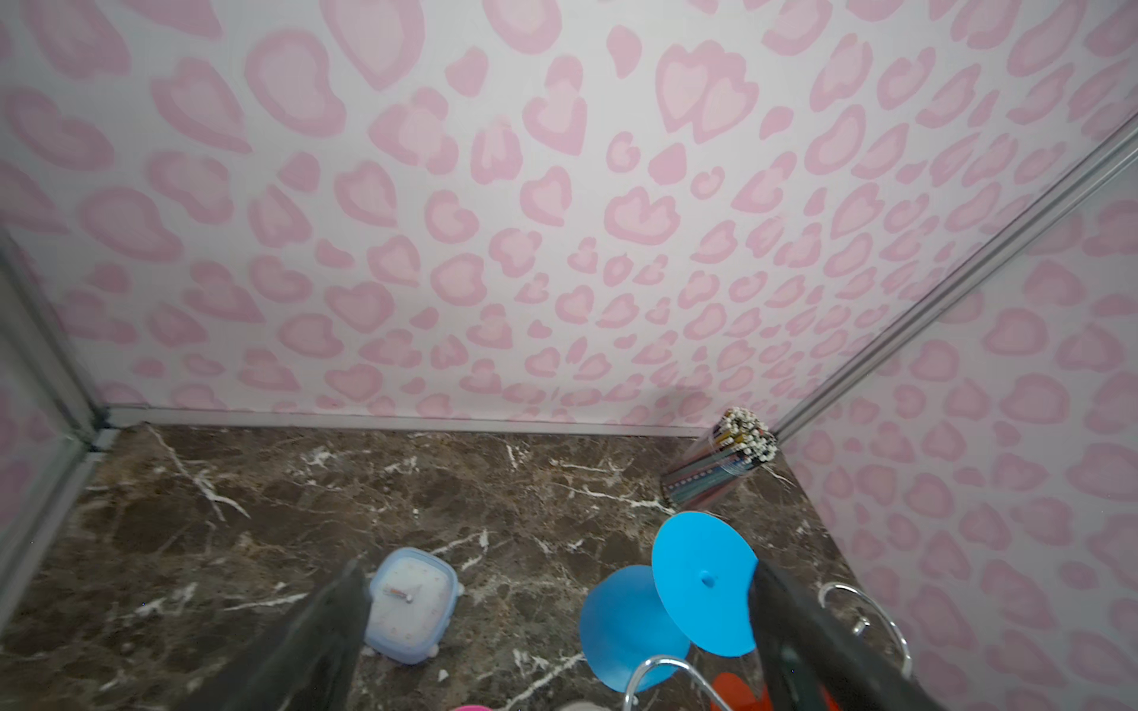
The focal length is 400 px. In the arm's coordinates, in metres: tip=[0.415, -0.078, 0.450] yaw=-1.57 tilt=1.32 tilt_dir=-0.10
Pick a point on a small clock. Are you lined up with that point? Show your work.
Small clock: at (416, 588)
Where the gripper would land if lowered straight down: below the picture
Gap right in the picture ≈ -0.004 m
Gap up in the picture ≈ 0.130 m
Picture right, in the arm's axes = (cos(yaw), sin(yaw)) = (cos(-1.57), sin(-1.57)) = (0.001, -1.000)
Picture up, in the arm's axes = (-sin(yaw), cos(yaw)) = (1.000, 0.001)
Move = gap right · picture right + gap up · picture up = -0.004 · (0.001, -1.000) + 0.130 · (1.000, 0.001) = (0.130, 0.004) m
New position = tip + move = (0.415, -0.078) + (0.130, 0.004) = (0.545, -0.074) m
Distance to move = √(0.130² + 0.004²) = 0.130 m
Lined up (within 0.02 m)? 0.130 ≥ 0.02, so no
